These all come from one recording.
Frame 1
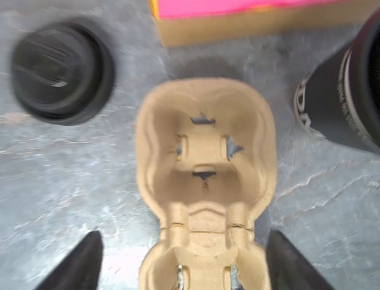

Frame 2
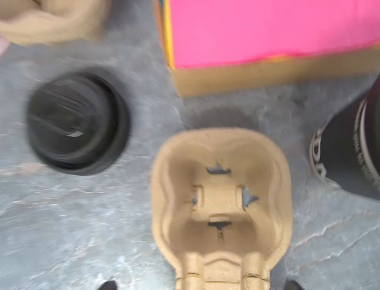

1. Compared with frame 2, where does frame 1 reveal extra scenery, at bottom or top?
bottom
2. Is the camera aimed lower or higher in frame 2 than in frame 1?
higher
